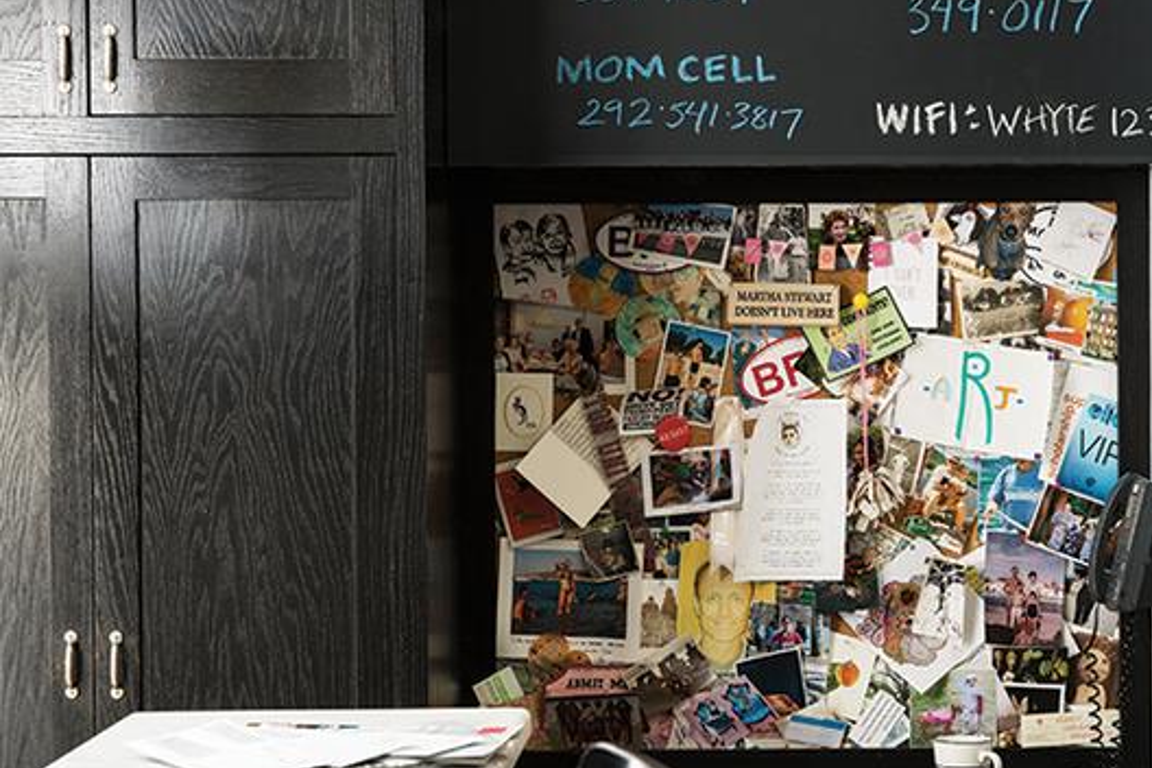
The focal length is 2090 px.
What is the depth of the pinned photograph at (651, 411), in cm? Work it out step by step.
Endpoints: (618, 414), (682, 411)
Actual size ≈ 10.8 cm
Apparent size = √((682 - 618)² + (414 - 411)²) = 64 px
Depth = focal length · actual size / apparent size = 2090 · 10.8 / 64 = 352.7 cm
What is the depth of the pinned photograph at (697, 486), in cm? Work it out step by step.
Endpoints: (642, 482), (741, 482)
Actual size ≈ 17.0 cm
Apparent size = 741 - 642 = 99 px
Depth = focal length · actual size / apparent size = 2090 · 17.0 / 99 = 358.9 cm
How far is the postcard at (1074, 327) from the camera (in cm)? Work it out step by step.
Endpoints: (1039, 337), (1117, 337)
Actual size ≈ 13.5 cm
Apparent size = 1117 - 1039 = 78 px
Depth = focal length · actual size / apparent size = 2090 · 13.5 / 78 = 361.7 cm
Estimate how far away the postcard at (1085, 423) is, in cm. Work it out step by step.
Endpoints: (1099, 361), (1078, 498)
Actual size ≈ 23.9 cm
Apparent size = √((1099 - 1078)² + (498 - 361)²) = 139 px
Depth = focal length · actual size / apparent size = 2090 · 23.9 / 139 = 359.4 cm
